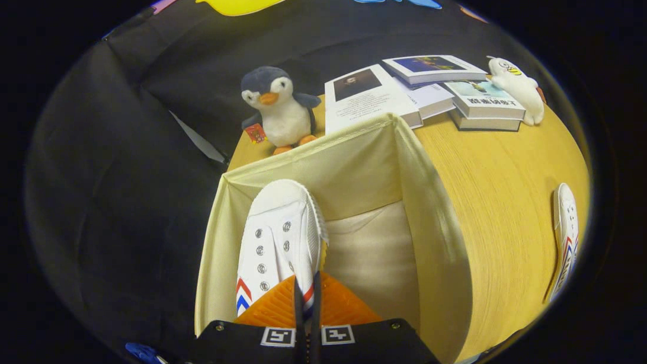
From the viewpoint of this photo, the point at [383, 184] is 24.1 centimeters away.
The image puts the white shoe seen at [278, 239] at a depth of 14.0 centimeters.
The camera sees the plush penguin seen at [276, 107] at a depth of 35.8 centimeters.
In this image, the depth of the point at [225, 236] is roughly 18.6 centimeters.
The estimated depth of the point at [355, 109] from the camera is 33.1 centimeters.
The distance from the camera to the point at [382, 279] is 23.1 centimeters.
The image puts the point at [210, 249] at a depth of 16.0 centimeters.
